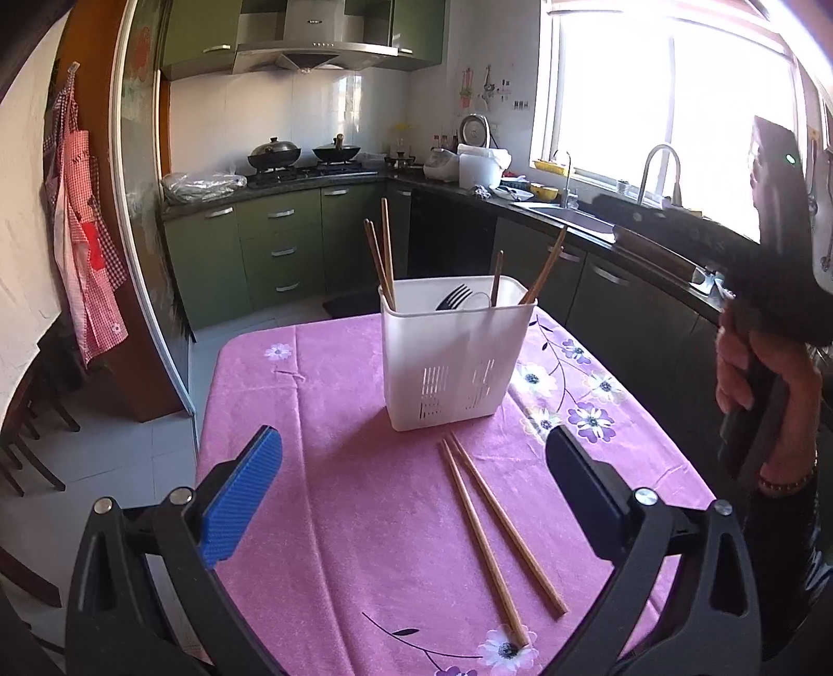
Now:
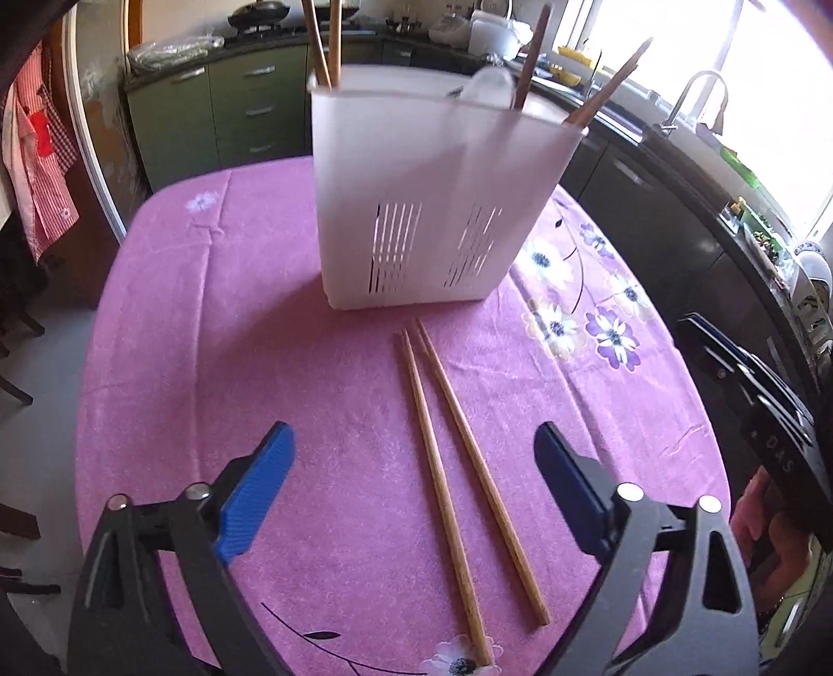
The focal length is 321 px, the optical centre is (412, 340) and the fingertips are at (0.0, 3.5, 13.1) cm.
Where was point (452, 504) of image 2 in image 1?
[485, 537]
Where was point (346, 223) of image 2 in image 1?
[407, 381]
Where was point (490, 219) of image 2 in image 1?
[488, 366]
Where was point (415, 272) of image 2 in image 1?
[447, 404]
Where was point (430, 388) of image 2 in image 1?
[464, 472]
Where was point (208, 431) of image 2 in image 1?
[320, 508]
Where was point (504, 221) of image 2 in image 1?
[497, 366]
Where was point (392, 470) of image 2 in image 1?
[446, 521]
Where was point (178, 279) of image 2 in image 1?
[276, 411]
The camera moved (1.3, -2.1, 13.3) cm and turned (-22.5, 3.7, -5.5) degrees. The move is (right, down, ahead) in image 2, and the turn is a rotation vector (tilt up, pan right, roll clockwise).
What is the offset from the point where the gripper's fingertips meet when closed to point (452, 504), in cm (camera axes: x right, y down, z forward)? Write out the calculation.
Same point in image 1: (485, 537)
Lens distortion: too large to triangulate
Depth ≈ 17.0 cm
Right of the camera ≈ 2.3 cm
Down from the camera ≈ 9.6 cm
Offset = (right, down, depth) − fingertips = (2.3, 9.6, 17.0) − (0.0, 3.5, 13.1) = (2.3, 6.1, 3.9) cm
If I closed now, would that point be between the fingertips? no
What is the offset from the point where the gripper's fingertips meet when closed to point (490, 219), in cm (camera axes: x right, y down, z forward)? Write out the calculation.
Same point in image 1: (488, 366)
Lens distortion: too large to triangulate
Depth ≈ 17.7 cm
Right of the camera ≈ 4.6 cm
Down from the camera ≈ -7.2 cm
Offset = (right, down, depth) − fingertips = (4.6, -7.2, 17.7) − (0.0, 3.5, 13.1) = (4.6, -10.7, 4.6) cm
If I closed now, would that point be between the fingertips? no
